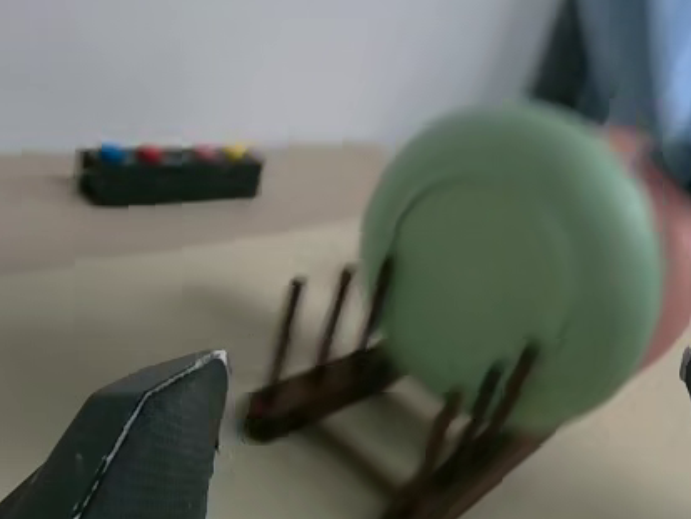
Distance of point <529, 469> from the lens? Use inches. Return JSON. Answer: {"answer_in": 15}
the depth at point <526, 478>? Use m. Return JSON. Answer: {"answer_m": 0.36}
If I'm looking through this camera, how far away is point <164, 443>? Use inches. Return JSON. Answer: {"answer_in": 3}
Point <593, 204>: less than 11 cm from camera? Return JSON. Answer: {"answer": false}
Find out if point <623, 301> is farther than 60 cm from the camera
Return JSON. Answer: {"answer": false}
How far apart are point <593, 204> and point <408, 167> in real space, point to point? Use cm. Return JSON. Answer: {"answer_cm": 9}
